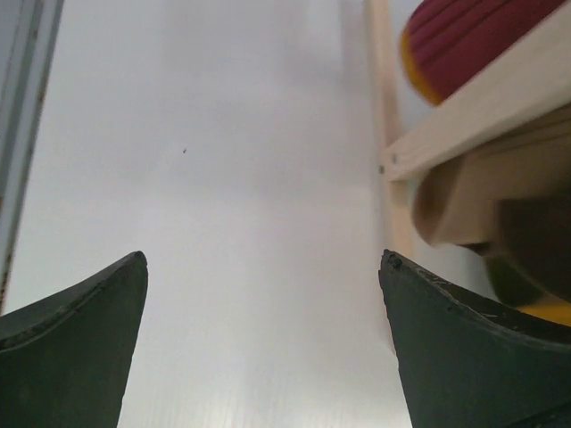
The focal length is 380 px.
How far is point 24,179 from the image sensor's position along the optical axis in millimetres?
286

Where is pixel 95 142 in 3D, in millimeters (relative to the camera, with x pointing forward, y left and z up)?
(291, 148, 56)

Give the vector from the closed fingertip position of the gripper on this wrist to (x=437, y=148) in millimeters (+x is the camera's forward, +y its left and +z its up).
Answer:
(55, -88, 53)

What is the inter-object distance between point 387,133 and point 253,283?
0.153 meters

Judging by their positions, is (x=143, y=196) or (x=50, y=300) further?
(x=143, y=196)

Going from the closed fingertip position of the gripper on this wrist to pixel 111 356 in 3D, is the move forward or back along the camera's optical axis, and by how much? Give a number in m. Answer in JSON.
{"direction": "back", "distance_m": 0.038}

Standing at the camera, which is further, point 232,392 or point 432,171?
point 232,392

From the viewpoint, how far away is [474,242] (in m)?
0.197

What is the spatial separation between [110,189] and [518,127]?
0.862 ft

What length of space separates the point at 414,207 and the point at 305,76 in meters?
0.140

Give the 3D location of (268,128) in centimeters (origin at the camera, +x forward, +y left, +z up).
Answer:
(30.0, 1.4, 6.7)

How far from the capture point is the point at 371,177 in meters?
0.300

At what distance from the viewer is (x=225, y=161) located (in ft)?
0.968

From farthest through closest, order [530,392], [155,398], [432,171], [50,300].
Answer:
[155,398], [432,171], [50,300], [530,392]

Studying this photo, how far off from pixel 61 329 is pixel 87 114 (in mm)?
256

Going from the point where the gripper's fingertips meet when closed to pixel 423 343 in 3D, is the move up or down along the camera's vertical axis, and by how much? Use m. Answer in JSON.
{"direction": "down", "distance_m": 0.019}

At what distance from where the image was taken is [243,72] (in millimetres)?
305

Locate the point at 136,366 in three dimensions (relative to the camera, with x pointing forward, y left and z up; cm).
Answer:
(27.1, 10.9, -11.1)

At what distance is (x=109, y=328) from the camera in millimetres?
109

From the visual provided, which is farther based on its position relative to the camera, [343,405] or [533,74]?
[343,405]

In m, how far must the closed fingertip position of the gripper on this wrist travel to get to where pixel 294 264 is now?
0.141

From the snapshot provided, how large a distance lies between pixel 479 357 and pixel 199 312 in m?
0.226

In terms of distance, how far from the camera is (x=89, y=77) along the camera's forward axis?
0.976ft

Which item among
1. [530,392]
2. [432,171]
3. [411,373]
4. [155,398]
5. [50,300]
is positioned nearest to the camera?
[530,392]

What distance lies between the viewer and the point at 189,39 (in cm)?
30.6

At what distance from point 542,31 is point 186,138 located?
233 mm

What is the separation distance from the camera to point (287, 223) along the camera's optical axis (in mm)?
292
